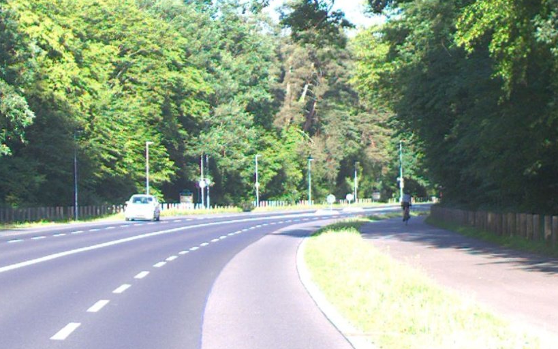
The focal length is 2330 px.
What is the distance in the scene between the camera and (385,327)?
85.8 ft

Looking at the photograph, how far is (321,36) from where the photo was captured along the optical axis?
71312mm

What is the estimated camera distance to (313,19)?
7152cm

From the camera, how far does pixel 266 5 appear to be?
69.9 meters
